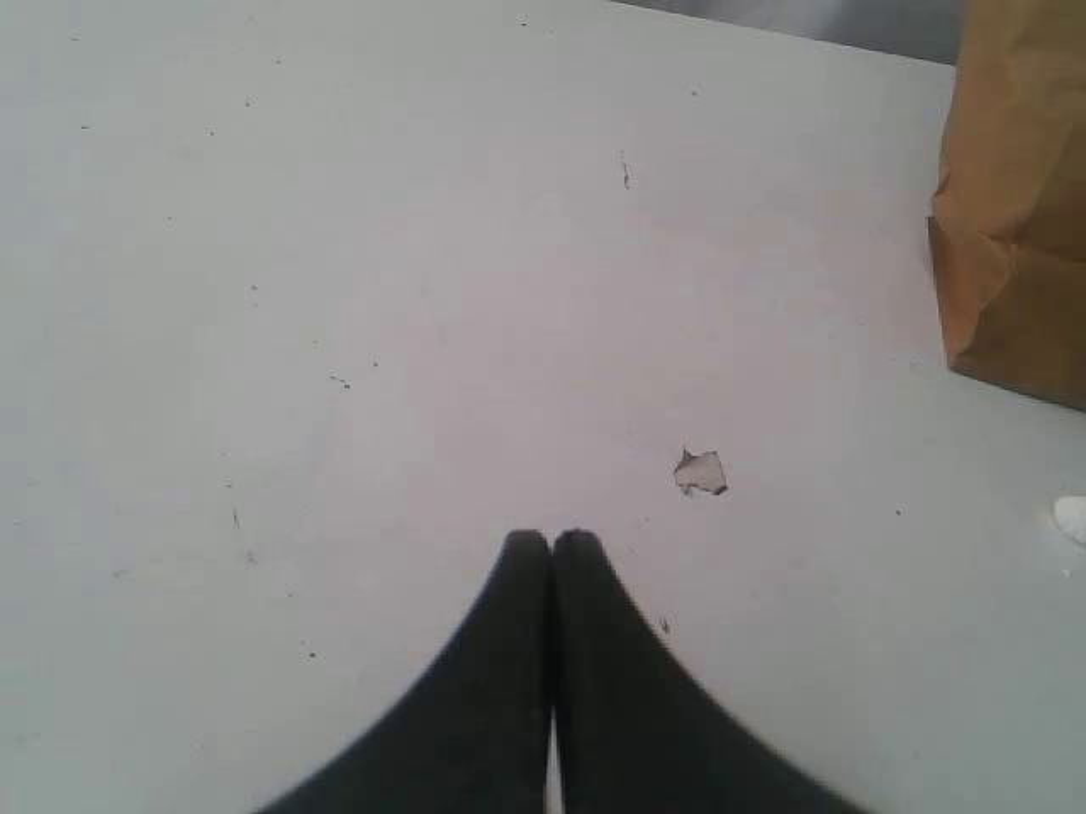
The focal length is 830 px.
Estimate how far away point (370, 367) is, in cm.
32.9
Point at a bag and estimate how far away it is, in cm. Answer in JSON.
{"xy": [1008, 224], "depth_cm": 36.1}
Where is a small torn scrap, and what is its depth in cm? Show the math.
Position in the image: (699, 470)
Opposite edges: (674, 471), (723, 471)
Apparent span = 723 - 674 = 49 px
Physical span ≈ 2.0 cm
Distance from the camera = focal length * physical span / apparent span = 830 * 2.0 / 49 = 33.9 cm
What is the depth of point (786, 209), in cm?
47.4
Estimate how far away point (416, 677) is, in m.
0.242
